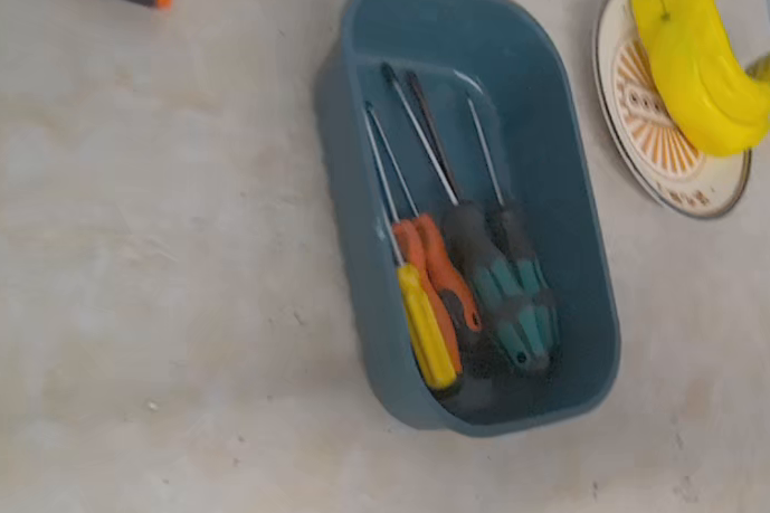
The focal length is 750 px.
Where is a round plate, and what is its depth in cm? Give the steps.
Location: (694, 181)
Edge pixels: (595, 27), (726, 213)
Size in the image = √((726 - 595)² + (213 - 27)²) = 228 px
True size ≈ 18.7 cm
Distance from the camera = focal length · true size / size in the image = 750 · 18.7 / 228 = 61.5 cm
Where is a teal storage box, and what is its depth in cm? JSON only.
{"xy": [463, 37], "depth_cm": 47.5}
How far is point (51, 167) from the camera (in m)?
0.352
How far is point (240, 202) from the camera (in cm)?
40.4
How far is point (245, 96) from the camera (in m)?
0.415
